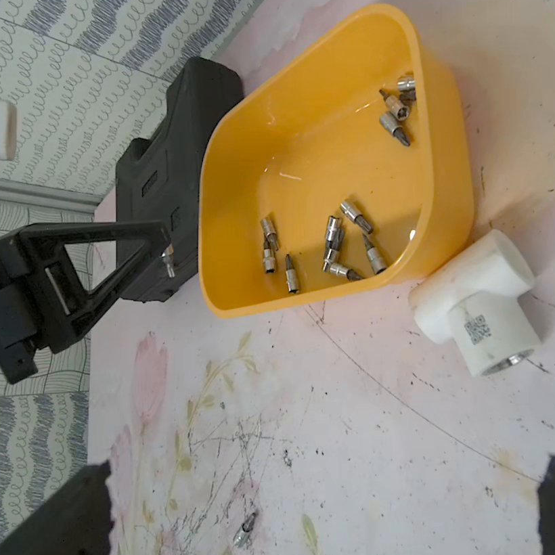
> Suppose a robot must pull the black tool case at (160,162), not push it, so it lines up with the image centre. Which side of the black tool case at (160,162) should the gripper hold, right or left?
Right.
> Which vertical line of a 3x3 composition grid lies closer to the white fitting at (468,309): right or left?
Right.
